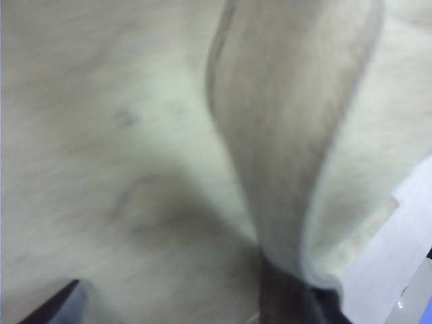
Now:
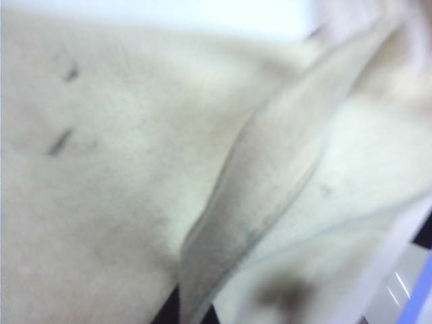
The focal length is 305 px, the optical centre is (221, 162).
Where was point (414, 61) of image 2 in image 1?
out of view
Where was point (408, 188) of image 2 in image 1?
out of view
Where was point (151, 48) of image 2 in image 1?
out of view
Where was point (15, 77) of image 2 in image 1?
out of view
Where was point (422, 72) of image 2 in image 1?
out of view
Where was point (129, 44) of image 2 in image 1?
out of view
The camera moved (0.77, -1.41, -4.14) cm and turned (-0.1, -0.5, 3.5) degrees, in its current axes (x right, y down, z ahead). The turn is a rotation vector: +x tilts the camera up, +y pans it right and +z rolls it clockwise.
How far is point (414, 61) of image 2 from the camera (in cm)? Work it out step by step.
Match in image 1: out of view, so can't triangulate
Estimated depth ≈ 37.4 cm
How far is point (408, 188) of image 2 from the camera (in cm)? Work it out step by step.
Match in image 1: out of view, so can't triangulate
Estimated depth ≈ 34.1 cm
